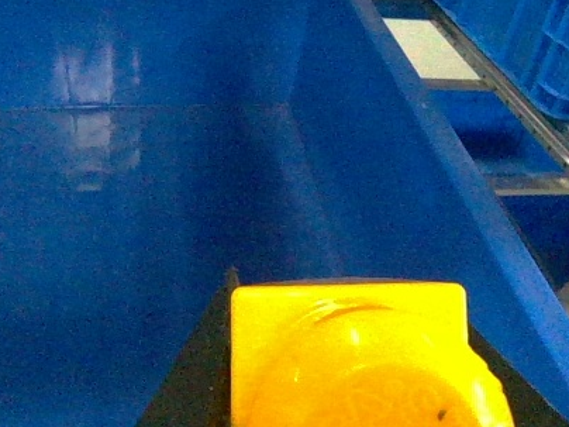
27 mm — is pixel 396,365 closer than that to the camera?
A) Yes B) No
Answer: B)
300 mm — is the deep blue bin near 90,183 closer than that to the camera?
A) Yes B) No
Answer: B)
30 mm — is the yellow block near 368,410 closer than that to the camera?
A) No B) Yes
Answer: A)
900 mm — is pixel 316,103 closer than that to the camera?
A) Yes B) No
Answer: A)
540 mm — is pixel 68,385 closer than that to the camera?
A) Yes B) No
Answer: A)
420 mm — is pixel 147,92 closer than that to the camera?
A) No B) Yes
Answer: A)
